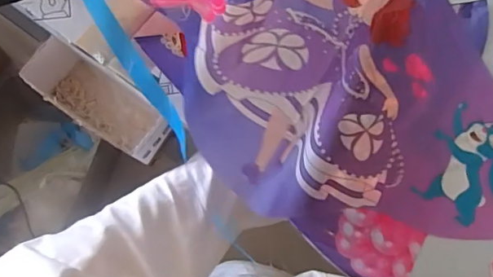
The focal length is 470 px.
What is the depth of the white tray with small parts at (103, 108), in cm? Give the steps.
Opposite edges: (34, 52), (162, 144)
Physical size ~ 24.3 cm
Size in the image = sqrt((162 - 34)**2 + (144 - 52)**2) = 158 px
Distance from the camera = focal length * physical size / size in the image = 470 * 24.3 / 158 = 72.3 cm
